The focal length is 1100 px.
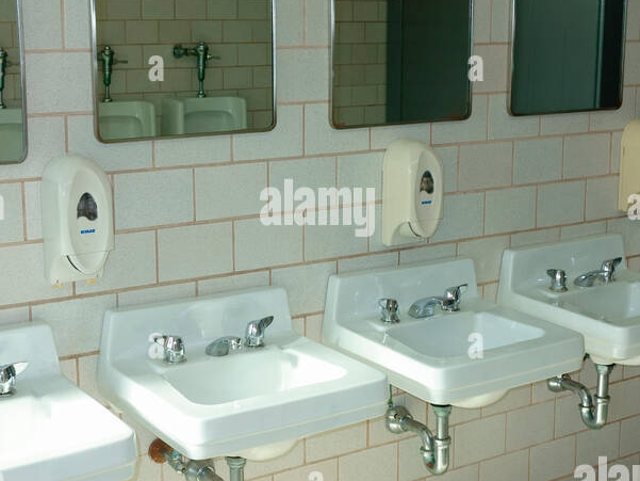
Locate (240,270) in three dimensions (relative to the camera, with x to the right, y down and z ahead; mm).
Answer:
(-204, 76, 2801)

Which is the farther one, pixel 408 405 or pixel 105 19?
pixel 408 405

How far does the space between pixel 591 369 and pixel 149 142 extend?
1792 millimetres

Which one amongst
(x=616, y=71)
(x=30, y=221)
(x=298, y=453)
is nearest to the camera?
(x=30, y=221)

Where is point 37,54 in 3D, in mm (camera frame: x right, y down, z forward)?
(-622, -408, 2423)

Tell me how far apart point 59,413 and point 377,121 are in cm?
120

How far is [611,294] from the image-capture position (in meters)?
3.43

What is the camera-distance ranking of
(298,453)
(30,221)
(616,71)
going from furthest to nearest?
(616,71) > (298,453) > (30,221)

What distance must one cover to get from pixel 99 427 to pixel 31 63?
2.69 feet

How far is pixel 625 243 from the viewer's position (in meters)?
3.64

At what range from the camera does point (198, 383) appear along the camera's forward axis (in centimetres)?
259

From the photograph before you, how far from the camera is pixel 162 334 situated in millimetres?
2644

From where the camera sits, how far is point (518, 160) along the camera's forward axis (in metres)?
3.30

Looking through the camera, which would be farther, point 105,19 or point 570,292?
point 570,292

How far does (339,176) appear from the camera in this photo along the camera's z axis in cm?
293

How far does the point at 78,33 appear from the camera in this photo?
247 centimetres

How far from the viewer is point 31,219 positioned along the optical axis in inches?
97.1

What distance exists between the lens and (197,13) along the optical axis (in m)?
2.62

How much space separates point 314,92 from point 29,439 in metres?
1.14

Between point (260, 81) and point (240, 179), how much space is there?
250 millimetres

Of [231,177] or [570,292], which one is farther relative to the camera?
[570,292]

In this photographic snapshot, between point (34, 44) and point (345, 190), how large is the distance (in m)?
0.93

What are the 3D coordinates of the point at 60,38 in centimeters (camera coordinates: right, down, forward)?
(-58, -45, 245)
